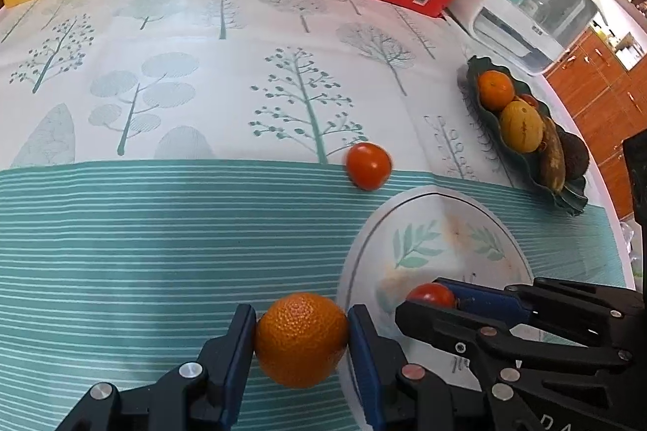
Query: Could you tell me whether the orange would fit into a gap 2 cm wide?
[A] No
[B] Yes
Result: A
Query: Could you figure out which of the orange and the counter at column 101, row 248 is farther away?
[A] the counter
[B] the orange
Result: A
